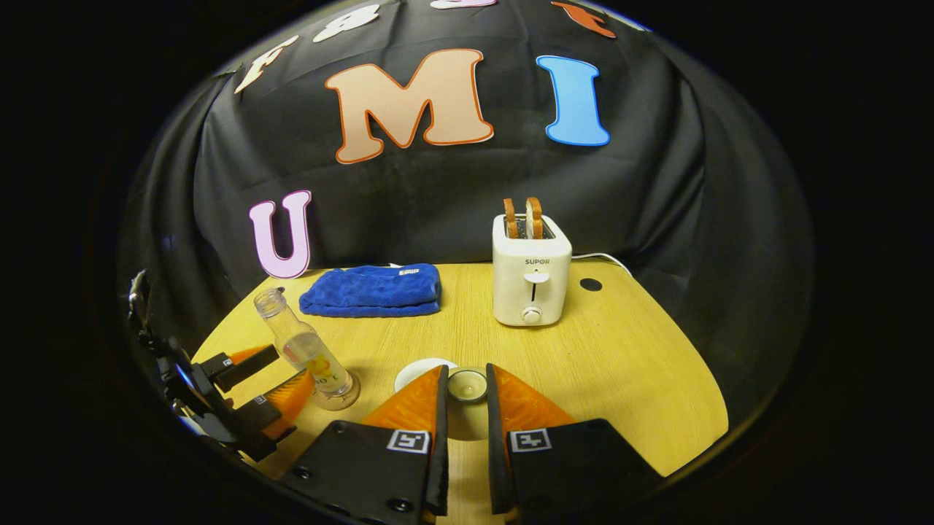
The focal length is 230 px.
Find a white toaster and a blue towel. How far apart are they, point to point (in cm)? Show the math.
White toaster: pixel (530, 259), depth ≈ 33.7 cm
Blue towel: pixel (368, 290), depth ≈ 51.5 cm
Difference in the image plane ≈ 33.6 cm
Depth difference = 51.5 - 33.7 = 17.8 cm
Total distance = √(difference in the image plane² + depth difference²) = √(33.6² + 17.8²) = 38.0 cm
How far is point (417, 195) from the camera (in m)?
0.57
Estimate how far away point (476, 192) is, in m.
0.56
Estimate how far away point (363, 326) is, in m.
0.44
